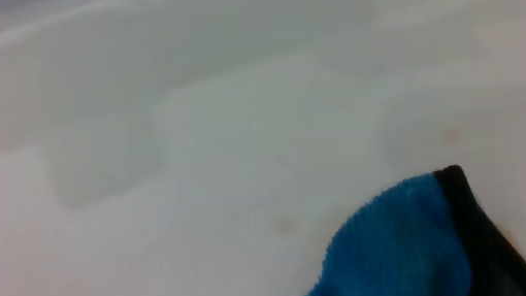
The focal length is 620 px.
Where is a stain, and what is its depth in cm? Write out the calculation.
Location: (286, 226)
Edges: (273, 225), (299, 225)
Apparent size = 299 − 273 = 26 px
Actual size ≈ 1.1 cm
Distance from the camera = focal length × actual size ÷ apparent size = 620 × 1.1 ÷ 26 = 26.2 cm
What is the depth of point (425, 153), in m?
0.27
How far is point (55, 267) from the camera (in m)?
0.28
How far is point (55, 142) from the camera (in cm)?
31.3
